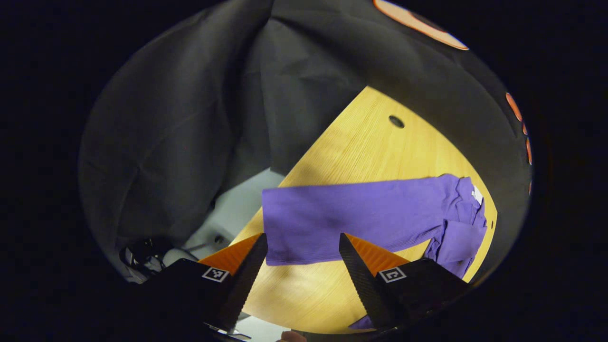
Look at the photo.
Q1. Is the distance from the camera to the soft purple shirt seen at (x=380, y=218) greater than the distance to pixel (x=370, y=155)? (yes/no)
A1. No

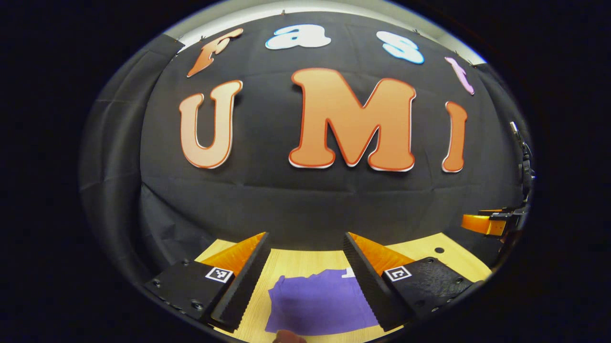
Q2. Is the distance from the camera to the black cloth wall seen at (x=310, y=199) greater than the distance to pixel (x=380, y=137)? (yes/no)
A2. Yes

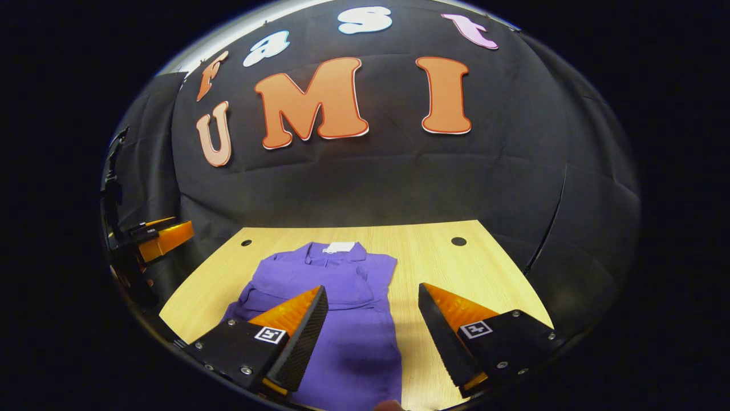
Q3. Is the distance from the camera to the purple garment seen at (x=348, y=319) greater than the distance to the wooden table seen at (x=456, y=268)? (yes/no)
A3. No

